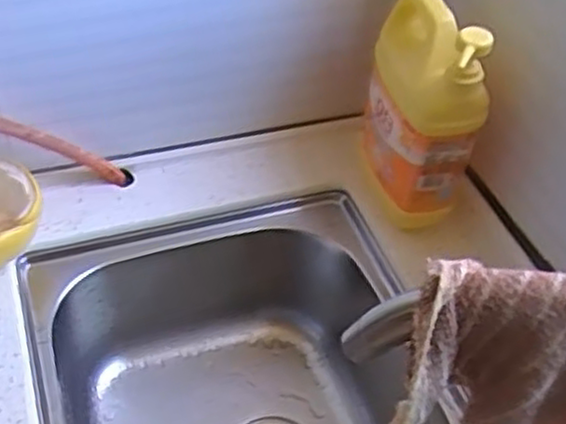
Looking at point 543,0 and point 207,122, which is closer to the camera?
point 543,0

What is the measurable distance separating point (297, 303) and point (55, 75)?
0.383 meters

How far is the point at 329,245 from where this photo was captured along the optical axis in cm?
80.3

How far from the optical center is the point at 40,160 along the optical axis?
0.791m

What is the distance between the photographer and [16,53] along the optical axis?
688 millimetres

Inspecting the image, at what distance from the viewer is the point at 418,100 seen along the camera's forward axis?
673 millimetres

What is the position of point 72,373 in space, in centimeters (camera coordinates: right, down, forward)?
(-24.4, 18.7, 79.9)

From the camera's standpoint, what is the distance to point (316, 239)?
0.802m

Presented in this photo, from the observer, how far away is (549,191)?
0.895 metres

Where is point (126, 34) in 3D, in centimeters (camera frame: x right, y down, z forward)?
(-15.9, -17.9, 72.0)

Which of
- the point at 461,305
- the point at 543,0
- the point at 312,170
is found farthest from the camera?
the point at 312,170

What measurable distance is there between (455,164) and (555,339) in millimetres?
416

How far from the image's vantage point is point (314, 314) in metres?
0.866

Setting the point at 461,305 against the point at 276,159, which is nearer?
the point at 461,305

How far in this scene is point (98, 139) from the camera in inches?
31.28

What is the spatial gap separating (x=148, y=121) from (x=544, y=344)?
0.571 metres

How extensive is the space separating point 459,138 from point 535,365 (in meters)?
0.387

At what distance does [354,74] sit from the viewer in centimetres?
84.1

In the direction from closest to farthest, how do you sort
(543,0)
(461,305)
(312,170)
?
(461,305) → (543,0) → (312,170)

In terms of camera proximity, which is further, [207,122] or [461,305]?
[207,122]

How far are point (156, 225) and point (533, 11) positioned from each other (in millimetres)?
435

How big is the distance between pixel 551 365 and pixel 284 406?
1.818 ft

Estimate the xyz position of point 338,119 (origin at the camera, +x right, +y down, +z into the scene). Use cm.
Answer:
(6.3, -10.9, 87.7)
